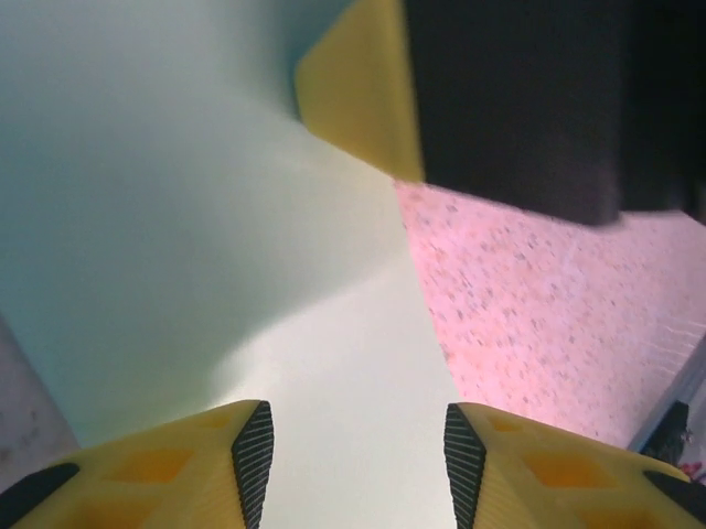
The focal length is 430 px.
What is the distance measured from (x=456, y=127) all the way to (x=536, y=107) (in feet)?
0.04

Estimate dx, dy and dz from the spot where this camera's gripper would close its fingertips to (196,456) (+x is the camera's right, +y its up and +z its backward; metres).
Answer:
(-0.025, 0.004, 0.027)

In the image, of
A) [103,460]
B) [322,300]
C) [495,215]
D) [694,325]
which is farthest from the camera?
[694,325]

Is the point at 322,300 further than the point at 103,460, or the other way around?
the point at 322,300

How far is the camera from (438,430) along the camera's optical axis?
16.7 cm

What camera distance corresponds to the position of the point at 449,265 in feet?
0.49

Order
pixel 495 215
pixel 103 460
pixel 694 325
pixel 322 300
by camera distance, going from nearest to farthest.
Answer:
pixel 103 460 < pixel 322 300 < pixel 495 215 < pixel 694 325

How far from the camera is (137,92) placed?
0.08 meters

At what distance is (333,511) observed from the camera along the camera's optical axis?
0.454 feet

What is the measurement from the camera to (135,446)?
6.8 cm

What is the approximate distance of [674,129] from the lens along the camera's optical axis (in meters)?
0.07

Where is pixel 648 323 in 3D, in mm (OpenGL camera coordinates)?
(215, -43, -310)

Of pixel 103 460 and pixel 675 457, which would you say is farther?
pixel 675 457

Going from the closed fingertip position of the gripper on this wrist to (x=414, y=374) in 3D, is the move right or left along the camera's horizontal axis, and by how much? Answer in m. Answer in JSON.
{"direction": "right", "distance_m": 0.020}

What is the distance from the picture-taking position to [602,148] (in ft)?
0.22

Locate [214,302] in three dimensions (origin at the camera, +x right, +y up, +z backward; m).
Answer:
(-0.032, -0.009, -0.099)

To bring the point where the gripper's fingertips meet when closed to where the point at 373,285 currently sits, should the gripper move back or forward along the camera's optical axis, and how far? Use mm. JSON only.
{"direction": "forward", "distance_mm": 37}

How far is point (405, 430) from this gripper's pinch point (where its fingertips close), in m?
0.07

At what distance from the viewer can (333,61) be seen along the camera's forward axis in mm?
82

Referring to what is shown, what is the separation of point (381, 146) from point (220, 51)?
0.04m

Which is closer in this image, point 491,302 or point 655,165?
point 655,165

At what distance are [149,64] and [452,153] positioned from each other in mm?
60

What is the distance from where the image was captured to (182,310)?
0.10 meters

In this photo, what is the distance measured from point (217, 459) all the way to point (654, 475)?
0.06 m

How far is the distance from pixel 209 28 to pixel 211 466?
0.08 m

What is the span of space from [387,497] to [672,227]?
11.12 inches

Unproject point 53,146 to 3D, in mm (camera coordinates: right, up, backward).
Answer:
(-53, 21, -75)
